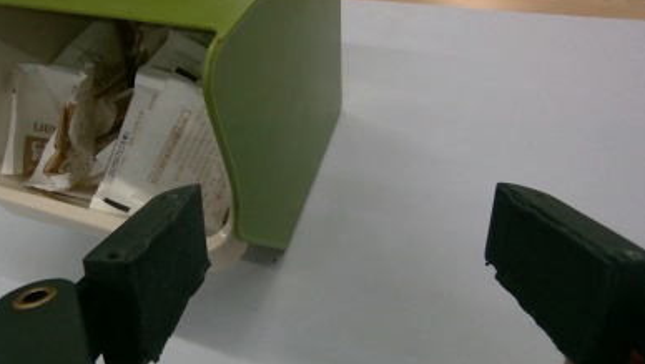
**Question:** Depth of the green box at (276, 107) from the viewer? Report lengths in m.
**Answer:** 0.145 m

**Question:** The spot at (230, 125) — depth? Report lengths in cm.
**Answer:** 11.1 cm

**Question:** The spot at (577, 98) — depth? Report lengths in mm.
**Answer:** 260 mm

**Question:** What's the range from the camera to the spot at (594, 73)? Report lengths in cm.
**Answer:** 27.6 cm

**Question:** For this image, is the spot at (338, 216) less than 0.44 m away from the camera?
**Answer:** yes

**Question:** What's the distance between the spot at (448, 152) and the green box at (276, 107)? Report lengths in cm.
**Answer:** 13.6 cm

